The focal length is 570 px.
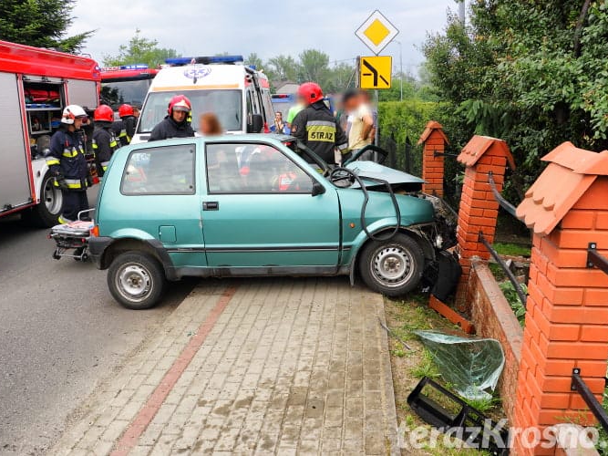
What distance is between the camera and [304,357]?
453 centimetres

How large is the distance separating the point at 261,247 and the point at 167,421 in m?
2.40

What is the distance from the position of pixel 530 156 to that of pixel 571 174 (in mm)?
4312

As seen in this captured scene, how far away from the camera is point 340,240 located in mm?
5741

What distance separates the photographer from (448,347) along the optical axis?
14.0ft

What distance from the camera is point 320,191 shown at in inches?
224

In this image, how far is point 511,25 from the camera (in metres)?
6.55

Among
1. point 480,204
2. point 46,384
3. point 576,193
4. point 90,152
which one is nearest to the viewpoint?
point 576,193

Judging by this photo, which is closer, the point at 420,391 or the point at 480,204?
the point at 420,391

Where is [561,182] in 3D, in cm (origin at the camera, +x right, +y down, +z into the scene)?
(114, -20, 252)

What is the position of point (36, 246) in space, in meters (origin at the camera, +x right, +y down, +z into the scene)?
(-4.27, 0.30, 8.99)

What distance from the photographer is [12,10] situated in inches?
756

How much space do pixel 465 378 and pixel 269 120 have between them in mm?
9604

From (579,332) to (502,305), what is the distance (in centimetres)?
173

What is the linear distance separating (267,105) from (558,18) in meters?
7.73

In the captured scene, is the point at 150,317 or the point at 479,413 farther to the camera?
the point at 150,317

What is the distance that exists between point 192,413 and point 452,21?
27.2 ft

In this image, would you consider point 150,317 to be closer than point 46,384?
No

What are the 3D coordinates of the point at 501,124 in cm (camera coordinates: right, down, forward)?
(251, -131, 720)

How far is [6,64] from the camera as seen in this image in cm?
896

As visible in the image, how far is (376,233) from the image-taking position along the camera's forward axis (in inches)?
224

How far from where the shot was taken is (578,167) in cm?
238

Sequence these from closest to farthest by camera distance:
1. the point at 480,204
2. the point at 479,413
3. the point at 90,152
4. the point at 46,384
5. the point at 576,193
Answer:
the point at 576,193, the point at 479,413, the point at 46,384, the point at 480,204, the point at 90,152
